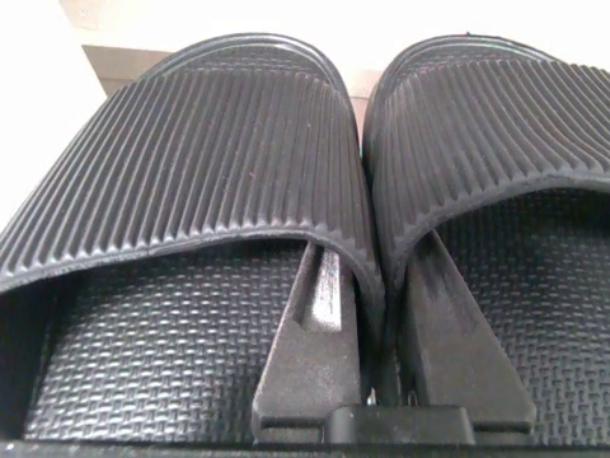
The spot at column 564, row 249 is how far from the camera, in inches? about 5 in
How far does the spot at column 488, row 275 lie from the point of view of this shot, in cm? about 13 cm
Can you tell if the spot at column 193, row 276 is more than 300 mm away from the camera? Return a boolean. false
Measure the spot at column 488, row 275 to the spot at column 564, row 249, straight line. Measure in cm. about 3 cm
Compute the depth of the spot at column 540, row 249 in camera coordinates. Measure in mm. about 136 mm
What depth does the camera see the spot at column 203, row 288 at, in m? about 0.13 m
